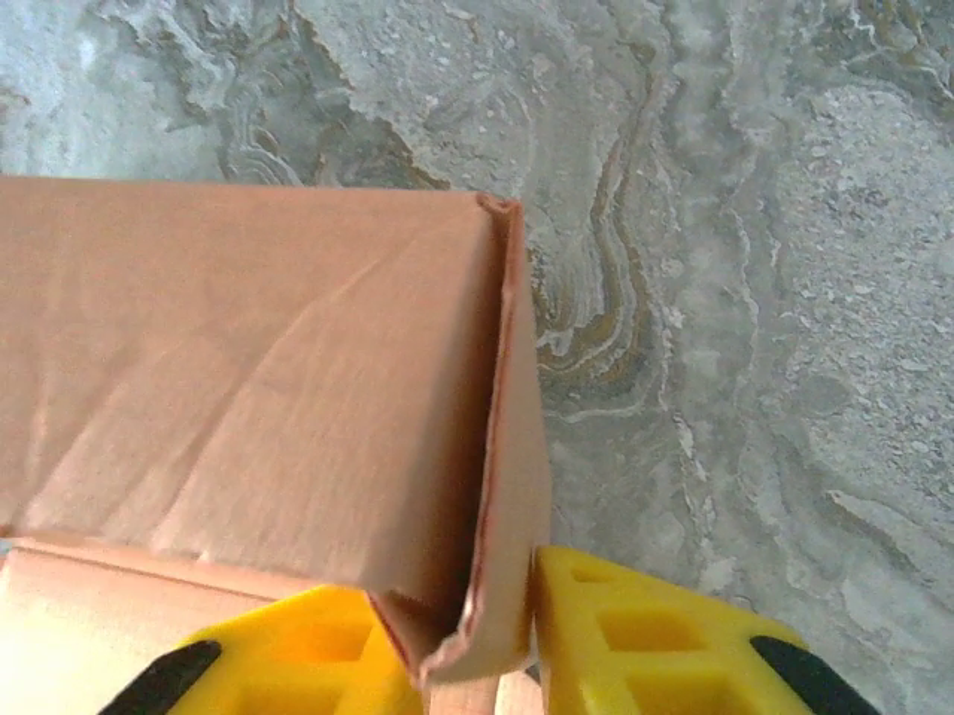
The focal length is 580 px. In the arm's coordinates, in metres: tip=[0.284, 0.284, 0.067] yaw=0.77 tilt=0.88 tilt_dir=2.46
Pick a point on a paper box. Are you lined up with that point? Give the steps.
Paper box: pixel (255, 343)
Spot straight below the gripper: (485, 578)
Gap right in the image ~ -0.014 m
Gap up in the image ~ 0.017 m
Image right, in the arm's axes = (cos(yaw), sin(yaw)) = (cos(0.77), sin(0.77)) = (0.718, 0.696)
Image up, in the arm's axes = (-sin(yaw), cos(yaw)) = (-0.696, 0.718)
Move = gap right * image right + gap up * image up = -0.014 * (0.718, 0.696) + 0.017 * (-0.696, 0.718) = (-0.022, 0.002) m
Target = tip + move = (0.284, 0.284) + (-0.022, 0.002) = (0.262, 0.286) m
Distance to move = sqrt((-0.022)**2 + 0.002**2) = 0.022 m
Lined up (within 0.02 m)? 0.022 >= 0.02, so no
